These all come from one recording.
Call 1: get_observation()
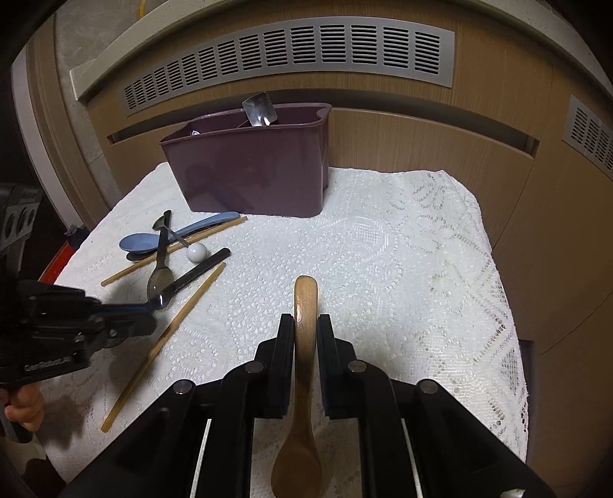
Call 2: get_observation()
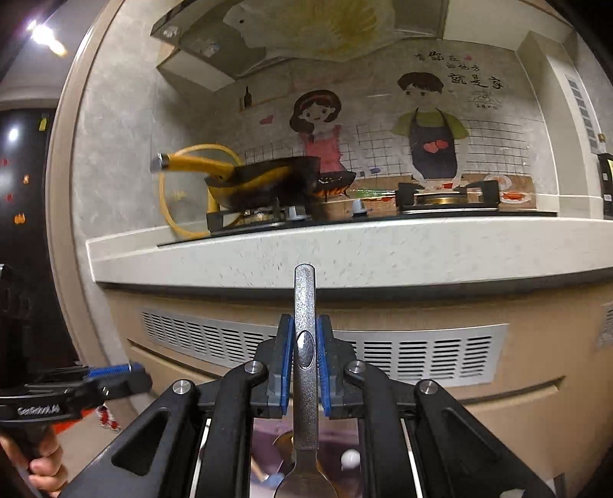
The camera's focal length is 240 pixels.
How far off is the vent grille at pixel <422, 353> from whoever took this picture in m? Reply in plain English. It's 0.210 m away.
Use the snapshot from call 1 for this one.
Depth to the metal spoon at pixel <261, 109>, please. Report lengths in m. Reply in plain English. Depth: 0.219 m.
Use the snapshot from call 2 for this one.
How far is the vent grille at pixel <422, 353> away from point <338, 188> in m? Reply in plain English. That's roughly 0.633 m.
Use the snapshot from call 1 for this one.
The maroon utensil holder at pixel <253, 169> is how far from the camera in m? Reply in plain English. The depth is 0.216 m.
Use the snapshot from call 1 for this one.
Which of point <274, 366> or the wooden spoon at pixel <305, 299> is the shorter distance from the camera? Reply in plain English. Point <274, 366>, by the look of it.
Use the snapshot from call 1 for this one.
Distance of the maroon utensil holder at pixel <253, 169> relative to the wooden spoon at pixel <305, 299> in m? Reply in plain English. The distance is about 0.151 m.
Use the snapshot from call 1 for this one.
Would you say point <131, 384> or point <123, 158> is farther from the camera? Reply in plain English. My answer is point <123, 158>.
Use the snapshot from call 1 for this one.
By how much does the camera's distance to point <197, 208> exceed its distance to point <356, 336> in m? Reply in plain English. About 0.115 m.
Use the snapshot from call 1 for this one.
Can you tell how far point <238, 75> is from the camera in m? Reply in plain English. 0.249 m from the camera.
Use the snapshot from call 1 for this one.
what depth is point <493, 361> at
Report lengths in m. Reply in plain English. It's about 0.119 m away.
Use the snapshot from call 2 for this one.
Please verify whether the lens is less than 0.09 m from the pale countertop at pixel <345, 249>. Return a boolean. false
